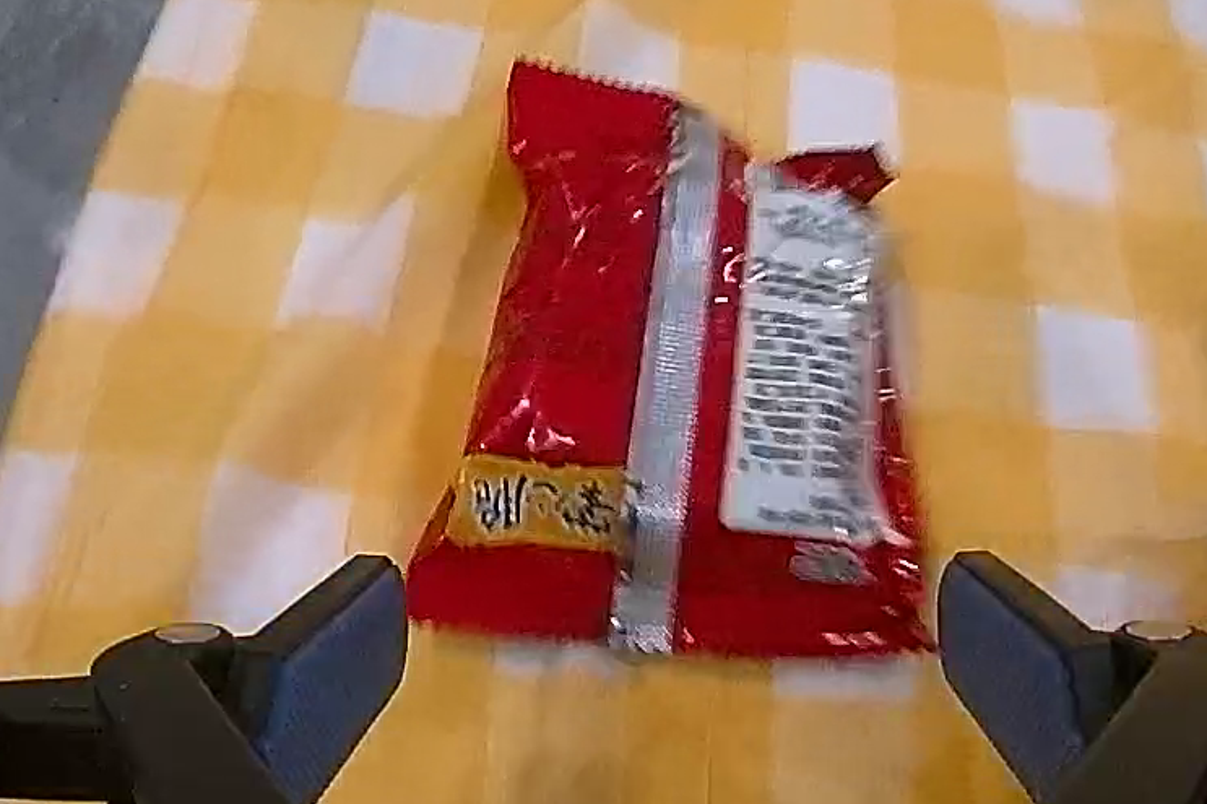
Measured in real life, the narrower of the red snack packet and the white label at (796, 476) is the white label.
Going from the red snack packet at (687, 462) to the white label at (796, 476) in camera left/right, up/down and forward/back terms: 0.7 in right, 0.1 in down and 0.0 in forward.
